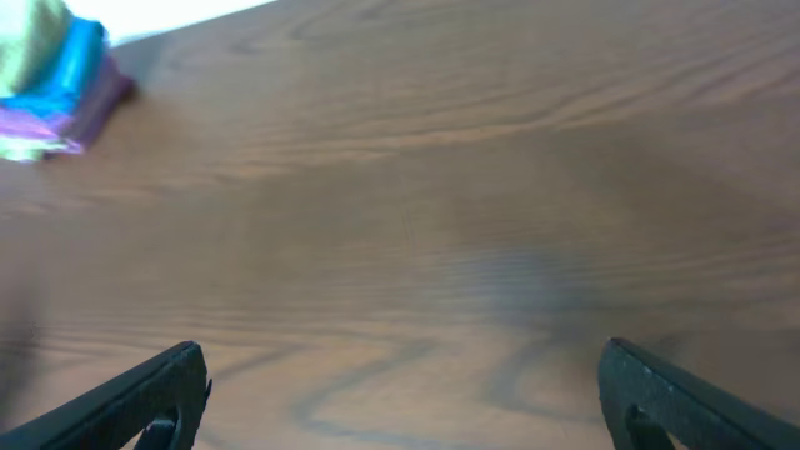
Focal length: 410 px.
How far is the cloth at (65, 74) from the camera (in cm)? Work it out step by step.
Actual span ≈ 13.9 cm
Opposite edges: (30, 113), (104, 31)
Span in pixels = √((104 - 30)² + (113 - 31)²) = 110 px
Distance = focal length × actual span / span in pixels = 410 × 13.9 / 110 = 51.8 cm
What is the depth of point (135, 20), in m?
0.670
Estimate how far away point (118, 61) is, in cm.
64.2
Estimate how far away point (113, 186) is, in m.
0.477
